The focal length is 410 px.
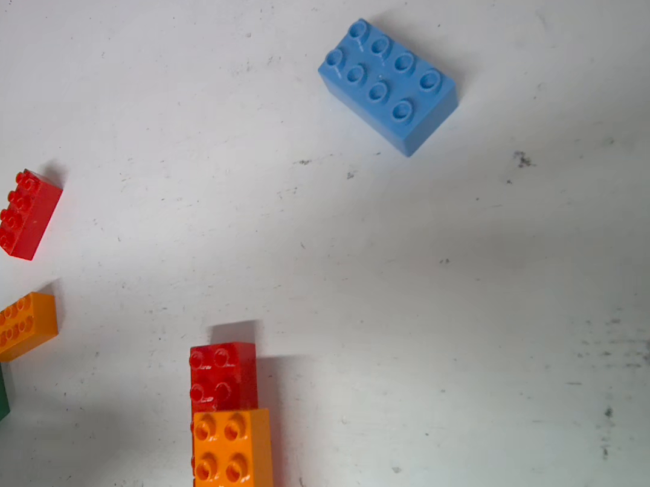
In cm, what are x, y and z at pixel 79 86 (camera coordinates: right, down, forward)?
(-21.5, -12.8, 33.7)

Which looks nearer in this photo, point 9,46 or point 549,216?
point 549,216

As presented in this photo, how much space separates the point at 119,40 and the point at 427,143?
0.269 metres

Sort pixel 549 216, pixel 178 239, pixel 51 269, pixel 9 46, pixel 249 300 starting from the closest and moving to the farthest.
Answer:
pixel 549 216
pixel 249 300
pixel 178 239
pixel 51 269
pixel 9 46

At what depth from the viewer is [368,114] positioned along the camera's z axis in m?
0.214

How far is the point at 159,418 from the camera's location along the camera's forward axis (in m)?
0.231

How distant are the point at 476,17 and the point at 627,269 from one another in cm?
12.9

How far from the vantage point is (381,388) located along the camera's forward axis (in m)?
0.196

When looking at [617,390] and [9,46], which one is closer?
[617,390]

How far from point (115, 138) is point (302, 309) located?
0.207m

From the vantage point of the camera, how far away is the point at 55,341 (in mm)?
277

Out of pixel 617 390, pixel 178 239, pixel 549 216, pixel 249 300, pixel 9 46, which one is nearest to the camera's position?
pixel 617 390

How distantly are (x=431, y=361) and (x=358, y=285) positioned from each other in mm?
48

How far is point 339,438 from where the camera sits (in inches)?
7.74

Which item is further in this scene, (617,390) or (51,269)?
(51,269)

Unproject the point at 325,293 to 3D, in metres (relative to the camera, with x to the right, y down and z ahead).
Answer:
(-0.001, 0.025, 0.217)

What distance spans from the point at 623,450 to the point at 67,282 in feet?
1.094

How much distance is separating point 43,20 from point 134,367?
350mm

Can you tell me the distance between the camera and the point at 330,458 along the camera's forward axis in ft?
0.641

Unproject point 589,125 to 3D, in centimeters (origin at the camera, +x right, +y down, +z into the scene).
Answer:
(10.7, -4.4, 19.8)

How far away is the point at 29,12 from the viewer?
1.299 feet

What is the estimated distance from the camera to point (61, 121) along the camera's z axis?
13.19 inches

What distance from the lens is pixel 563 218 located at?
192 mm
